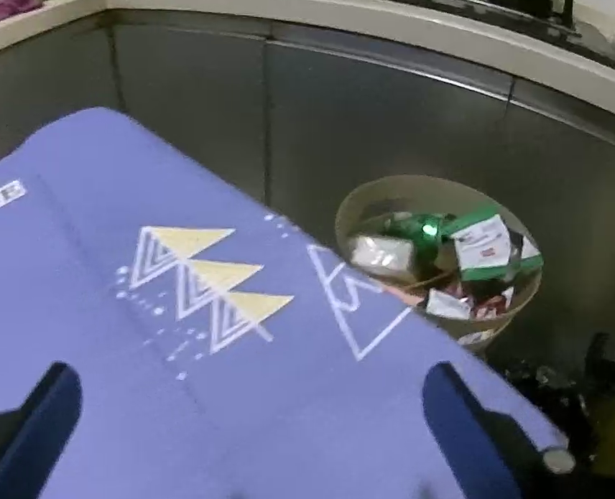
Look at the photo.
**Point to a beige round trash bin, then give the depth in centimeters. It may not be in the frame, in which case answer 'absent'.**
(495, 328), 37.0cm

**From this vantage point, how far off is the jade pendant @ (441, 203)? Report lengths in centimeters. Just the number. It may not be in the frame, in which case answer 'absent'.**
absent

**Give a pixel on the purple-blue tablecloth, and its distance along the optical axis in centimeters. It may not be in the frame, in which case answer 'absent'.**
(135, 434), 22.9cm

